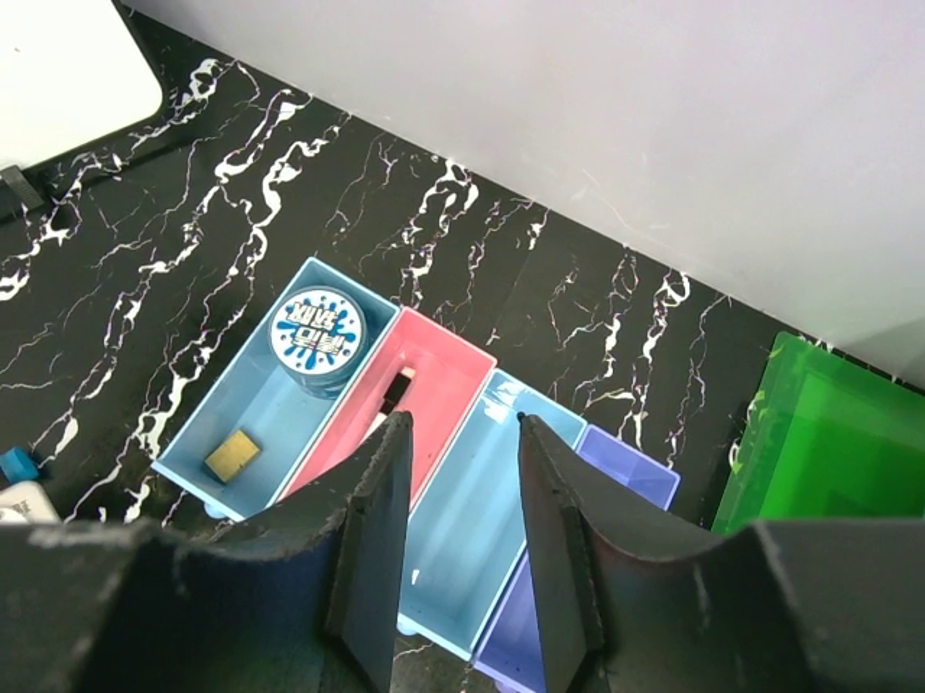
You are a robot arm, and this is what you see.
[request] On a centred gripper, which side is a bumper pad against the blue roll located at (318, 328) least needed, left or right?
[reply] right
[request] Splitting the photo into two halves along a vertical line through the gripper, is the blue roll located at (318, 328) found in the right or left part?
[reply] left
